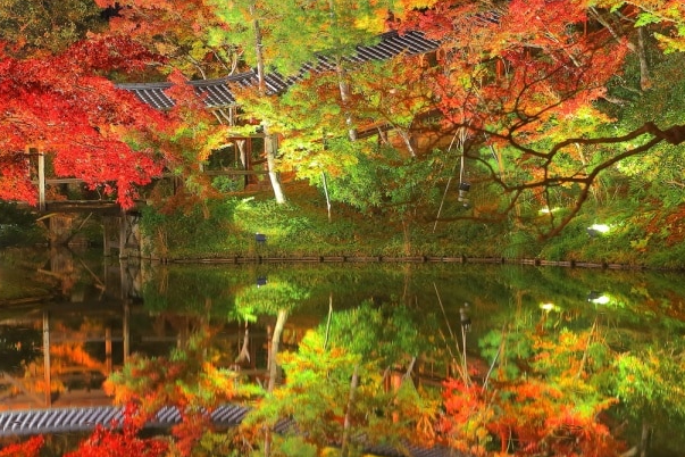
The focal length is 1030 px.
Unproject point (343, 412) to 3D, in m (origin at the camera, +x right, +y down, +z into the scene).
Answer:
(0.01, 1.51, 8.46)

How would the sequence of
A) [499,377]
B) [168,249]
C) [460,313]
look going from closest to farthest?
[499,377] < [460,313] < [168,249]

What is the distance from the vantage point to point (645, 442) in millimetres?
7335

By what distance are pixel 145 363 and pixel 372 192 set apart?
1503 centimetres

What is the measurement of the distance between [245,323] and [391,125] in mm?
11671

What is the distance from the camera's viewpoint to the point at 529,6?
20.8m

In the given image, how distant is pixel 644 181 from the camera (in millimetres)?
23102

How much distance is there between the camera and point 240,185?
30521 millimetres

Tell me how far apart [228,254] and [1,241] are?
5823 mm

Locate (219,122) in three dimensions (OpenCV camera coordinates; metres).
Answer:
(-3.21, -2.76, 26.92)

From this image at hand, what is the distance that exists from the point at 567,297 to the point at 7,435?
10690mm

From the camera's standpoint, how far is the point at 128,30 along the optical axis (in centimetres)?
2776

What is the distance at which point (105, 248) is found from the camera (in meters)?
29.8

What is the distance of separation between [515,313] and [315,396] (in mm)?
6036

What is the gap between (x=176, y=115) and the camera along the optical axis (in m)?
24.5

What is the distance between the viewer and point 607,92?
2452 cm

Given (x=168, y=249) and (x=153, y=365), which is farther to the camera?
(x=168, y=249)

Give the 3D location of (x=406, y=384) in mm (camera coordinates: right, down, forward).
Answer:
(579, 1432, 9446)

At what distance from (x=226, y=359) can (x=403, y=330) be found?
2.70m

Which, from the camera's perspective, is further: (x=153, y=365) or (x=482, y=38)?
(x=482, y=38)

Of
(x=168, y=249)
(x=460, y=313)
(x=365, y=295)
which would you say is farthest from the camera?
(x=168, y=249)

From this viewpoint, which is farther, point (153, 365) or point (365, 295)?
point (365, 295)

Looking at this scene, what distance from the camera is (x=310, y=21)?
2381cm
